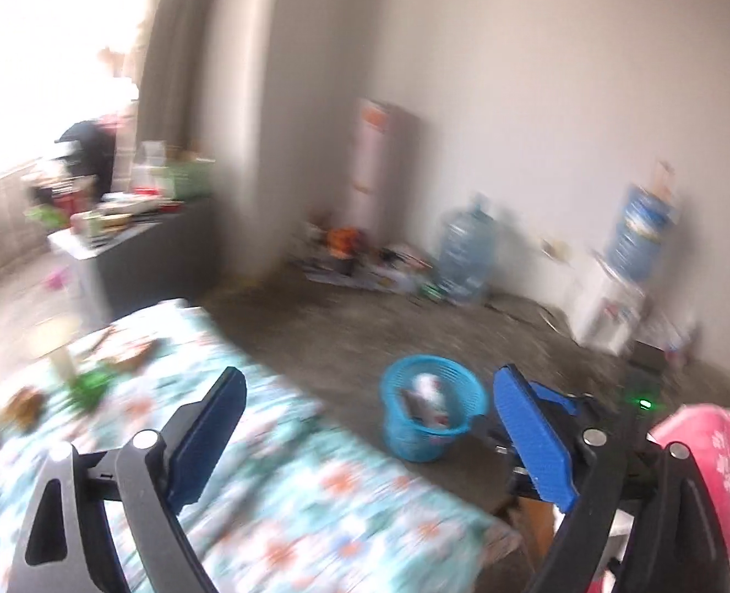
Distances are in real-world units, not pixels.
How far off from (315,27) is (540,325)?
171.0 cm

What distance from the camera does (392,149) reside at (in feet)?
4.614

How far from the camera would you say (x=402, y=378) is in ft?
2.797

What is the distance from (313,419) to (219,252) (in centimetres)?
116.8

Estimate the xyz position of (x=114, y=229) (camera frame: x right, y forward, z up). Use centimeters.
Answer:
(-82.6, 87.6, 21.0)

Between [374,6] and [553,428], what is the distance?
1823 millimetres

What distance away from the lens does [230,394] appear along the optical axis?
0.100 metres

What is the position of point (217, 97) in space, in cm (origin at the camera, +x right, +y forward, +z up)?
(-60.5, 110.6, 79.8)

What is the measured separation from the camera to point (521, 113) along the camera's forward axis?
123.4 cm

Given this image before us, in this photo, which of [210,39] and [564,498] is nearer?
[564,498]

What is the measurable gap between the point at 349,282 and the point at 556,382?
0.974m

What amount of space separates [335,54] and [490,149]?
87.6cm

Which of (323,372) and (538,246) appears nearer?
(323,372)

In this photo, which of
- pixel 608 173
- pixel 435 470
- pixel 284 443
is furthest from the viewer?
pixel 608 173

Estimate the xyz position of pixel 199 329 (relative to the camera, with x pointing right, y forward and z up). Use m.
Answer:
(-0.246, 0.459, -0.051)

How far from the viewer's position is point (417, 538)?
0.850 ft

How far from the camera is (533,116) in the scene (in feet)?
3.992

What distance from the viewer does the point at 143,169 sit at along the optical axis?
1.022 metres

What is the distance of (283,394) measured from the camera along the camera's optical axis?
1.293ft

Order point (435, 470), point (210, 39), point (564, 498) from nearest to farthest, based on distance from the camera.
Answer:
point (564, 498)
point (435, 470)
point (210, 39)

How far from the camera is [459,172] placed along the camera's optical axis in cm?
148.3

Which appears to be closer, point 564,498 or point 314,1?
point 564,498

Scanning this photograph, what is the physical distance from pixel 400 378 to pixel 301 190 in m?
1.084
